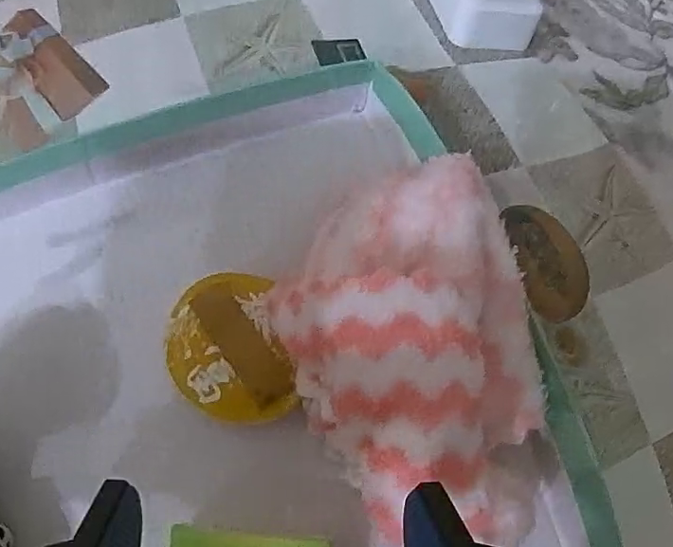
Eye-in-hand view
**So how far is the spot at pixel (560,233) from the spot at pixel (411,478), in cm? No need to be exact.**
15

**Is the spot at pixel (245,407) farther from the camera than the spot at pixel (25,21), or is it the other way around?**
spot at pixel (25,21)

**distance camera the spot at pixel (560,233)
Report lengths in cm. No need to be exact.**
25

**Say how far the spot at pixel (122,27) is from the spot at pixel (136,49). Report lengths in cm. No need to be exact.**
2

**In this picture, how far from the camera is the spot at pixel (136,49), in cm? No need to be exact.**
26

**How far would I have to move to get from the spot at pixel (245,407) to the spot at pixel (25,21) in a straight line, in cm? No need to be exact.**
25

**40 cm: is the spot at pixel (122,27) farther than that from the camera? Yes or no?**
No

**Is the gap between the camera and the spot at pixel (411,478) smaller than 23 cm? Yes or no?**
Yes

